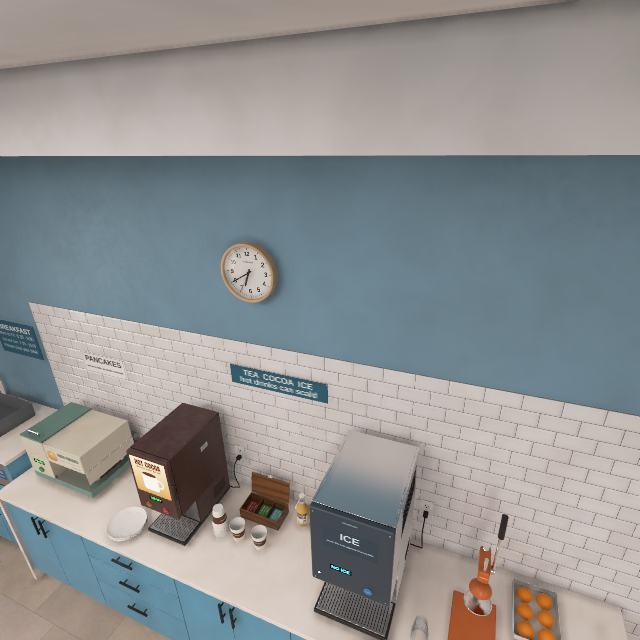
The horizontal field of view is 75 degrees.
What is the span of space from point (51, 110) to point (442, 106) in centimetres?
126.6

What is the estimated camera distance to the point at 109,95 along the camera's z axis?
4.142ft

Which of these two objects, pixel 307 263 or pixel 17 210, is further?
pixel 17 210

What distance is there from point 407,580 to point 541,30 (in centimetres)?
232.2

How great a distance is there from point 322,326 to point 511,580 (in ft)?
5.34

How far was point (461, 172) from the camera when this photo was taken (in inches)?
59.84

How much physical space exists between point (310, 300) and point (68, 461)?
1.89 m

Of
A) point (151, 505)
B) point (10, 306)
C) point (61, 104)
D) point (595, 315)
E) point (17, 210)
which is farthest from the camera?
point (10, 306)

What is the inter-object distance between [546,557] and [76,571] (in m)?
2.87

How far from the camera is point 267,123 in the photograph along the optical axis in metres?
1.11

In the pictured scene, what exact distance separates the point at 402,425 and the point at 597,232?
1.18 meters

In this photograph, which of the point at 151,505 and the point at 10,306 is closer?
the point at 151,505

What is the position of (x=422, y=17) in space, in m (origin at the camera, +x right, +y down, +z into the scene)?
(0.217, -0.639, 0.874)

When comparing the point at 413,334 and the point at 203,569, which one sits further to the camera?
the point at 203,569

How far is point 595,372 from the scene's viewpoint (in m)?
1.62

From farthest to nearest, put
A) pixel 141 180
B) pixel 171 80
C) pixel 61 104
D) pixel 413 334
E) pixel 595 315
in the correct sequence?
pixel 141 180
pixel 413 334
pixel 595 315
pixel 61 104
pixel 171 80

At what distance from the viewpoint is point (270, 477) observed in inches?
98.68

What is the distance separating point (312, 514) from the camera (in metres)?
1.70

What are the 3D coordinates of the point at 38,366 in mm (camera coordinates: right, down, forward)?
(-2165, 358, 3178)

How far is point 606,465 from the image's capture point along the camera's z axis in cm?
174.0

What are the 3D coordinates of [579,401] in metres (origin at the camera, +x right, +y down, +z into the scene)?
(1.058, 0.332, 1.684)

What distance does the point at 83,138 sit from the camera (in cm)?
136.7

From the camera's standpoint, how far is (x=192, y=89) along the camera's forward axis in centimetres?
115.1
